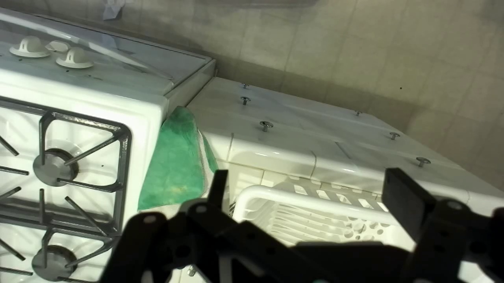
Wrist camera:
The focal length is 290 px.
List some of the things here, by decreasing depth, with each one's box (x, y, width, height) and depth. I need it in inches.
- white cabinet: [188, 78, 316, 135]; 24.5 in
- white dish rack: [233, 183, 181, 67]; 21.2 in
- green cloth: [138, 106, 80, 104]; 20.0 in
- white gas stove: [0, 9, 215, 273]; 19.0 in

